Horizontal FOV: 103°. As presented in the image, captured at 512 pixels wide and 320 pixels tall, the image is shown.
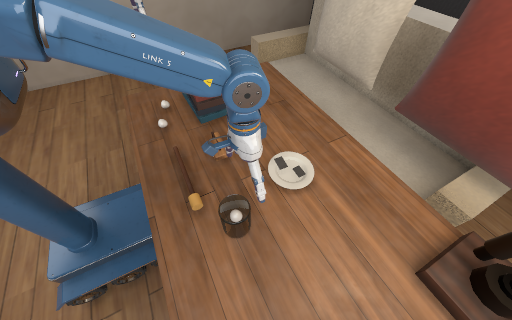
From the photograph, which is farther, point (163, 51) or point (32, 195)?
point (32, 195)

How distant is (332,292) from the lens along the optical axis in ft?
1.745

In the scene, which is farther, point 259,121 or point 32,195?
point 32,195

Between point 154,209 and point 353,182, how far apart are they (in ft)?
2.251

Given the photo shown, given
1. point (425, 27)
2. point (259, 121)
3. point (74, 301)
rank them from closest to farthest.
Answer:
1. point (259, 121)
2. point (74, 301)
3. point (425, 27)

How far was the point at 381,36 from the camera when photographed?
1112 millimetres

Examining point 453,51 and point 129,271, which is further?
point 129,271

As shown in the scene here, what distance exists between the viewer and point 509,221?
1.451m

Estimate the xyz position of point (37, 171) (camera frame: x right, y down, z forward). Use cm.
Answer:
(-174.2, 9.2, 164.6)

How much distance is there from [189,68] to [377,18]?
1271 millimetres

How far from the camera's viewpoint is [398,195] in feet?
2.335

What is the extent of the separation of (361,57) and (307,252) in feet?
3.933

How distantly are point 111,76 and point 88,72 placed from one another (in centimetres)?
23.0

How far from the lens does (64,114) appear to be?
2079 millimetres

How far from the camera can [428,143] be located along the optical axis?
1.383 m

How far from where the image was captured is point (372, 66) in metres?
1.232

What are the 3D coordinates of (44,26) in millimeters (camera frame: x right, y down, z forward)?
(-190, -120, 186)

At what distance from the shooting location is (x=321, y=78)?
186.8 centimetres

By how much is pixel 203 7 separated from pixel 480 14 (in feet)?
8.812

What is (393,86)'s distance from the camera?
4.842ft

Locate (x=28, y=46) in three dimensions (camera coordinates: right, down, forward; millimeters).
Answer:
(-218, -109, 198)

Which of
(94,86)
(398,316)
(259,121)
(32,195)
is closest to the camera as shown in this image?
(259,121)

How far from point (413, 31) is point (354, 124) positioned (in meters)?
0.625
